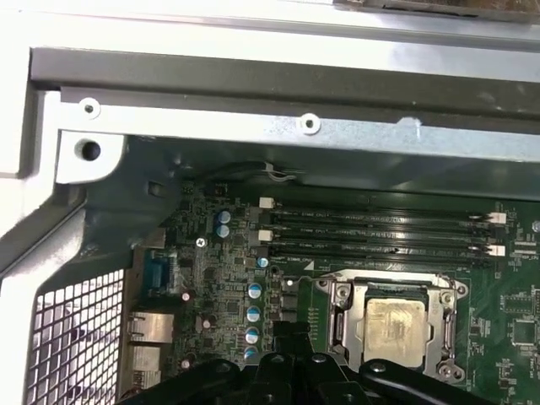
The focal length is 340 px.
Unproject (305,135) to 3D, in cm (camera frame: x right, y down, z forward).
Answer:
(0.9, -1.6, 7.6)

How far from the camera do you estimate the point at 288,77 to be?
0.245 feet

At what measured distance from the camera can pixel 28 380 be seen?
3.53 inches

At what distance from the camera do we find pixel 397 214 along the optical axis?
0.734 ft

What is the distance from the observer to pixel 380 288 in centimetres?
21.9

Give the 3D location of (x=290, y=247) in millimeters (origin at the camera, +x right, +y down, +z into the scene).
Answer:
(15, 27, 222)

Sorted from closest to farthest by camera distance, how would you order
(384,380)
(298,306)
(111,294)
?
(384,380), (111,294), (298,306)

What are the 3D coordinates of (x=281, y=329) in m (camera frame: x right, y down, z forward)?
(0.006, 0.053, 0.144)

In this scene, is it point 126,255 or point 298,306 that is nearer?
point 126,255

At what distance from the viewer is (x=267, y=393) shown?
0.290 ft

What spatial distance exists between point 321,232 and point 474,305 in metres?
0.115

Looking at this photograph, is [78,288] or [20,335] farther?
[78,288]

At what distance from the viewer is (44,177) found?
0.249 feet

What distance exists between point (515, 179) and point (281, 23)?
19.2 centimetres

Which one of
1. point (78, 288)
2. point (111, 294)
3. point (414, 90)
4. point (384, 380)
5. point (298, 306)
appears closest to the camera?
point (414, 90)

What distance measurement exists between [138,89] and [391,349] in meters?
0.212

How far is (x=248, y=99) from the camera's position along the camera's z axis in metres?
0.076

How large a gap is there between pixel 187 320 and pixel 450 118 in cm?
19.6

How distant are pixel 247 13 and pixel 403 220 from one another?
19.1cm

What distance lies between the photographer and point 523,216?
0.745 ft

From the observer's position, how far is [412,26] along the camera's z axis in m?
0.257

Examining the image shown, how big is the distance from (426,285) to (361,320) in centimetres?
4.9
